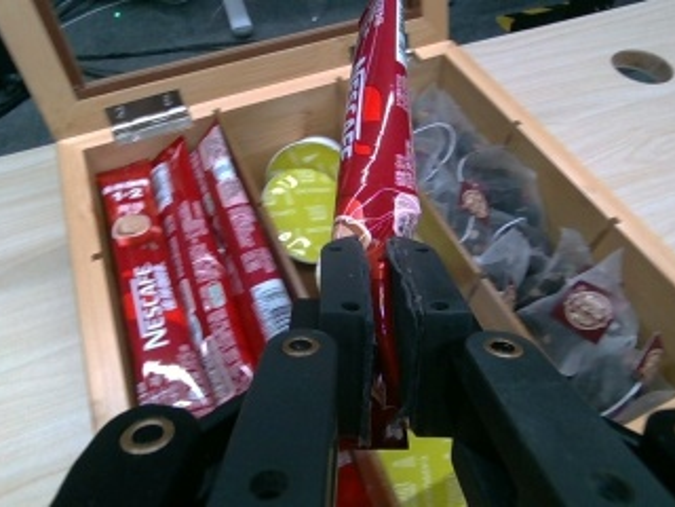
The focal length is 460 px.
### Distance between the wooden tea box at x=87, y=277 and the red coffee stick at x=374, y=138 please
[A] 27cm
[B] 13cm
B

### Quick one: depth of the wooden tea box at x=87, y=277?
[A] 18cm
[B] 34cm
A

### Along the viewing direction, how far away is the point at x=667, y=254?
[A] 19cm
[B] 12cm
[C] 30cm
A

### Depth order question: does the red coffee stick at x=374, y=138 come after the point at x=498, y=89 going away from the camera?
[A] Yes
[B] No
B

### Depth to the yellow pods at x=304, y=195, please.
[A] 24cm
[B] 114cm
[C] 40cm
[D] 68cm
A

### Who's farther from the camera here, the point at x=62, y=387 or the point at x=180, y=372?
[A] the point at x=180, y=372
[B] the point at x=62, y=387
B

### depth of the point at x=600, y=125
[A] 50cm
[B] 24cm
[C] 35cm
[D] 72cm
C

